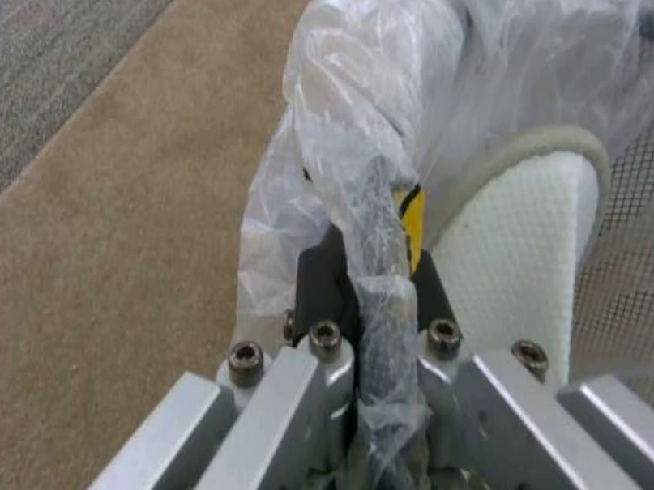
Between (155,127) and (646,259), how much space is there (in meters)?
0.51

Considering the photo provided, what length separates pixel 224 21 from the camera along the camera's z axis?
636 millimetres

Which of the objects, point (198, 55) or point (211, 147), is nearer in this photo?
point (211, 147)

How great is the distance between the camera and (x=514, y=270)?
0.15 metres

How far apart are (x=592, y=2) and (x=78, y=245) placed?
45.9 cm

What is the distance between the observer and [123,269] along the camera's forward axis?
41.3cm

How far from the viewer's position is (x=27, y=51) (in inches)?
20.77

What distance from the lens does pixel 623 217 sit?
18.4 centimetres

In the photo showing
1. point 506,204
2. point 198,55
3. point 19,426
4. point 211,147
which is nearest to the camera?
point 506,204

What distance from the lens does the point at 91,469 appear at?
0.33m

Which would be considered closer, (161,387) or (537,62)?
(537,62)

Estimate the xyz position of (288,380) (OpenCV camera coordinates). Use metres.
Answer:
(-0.008, 0.021, 0.081)

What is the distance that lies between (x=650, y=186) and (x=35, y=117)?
0.60 metres

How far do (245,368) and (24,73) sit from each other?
60.1 cm

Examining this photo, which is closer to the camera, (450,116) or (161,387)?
(450,116)

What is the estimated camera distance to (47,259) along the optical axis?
0.40m

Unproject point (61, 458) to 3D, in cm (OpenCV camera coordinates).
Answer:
(-22.5, 13.6, 32.6)

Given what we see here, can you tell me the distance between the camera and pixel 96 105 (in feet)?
1.65

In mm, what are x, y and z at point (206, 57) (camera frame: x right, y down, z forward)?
(-182, -214, 589)

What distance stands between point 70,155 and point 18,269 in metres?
0.12

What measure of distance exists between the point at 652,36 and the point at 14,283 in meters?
0.50

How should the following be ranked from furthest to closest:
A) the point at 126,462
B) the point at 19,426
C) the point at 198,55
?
1. the point at 198,55
2. the point at 19,426
3. the point at 126,462

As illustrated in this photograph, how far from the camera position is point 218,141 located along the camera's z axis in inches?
20.42
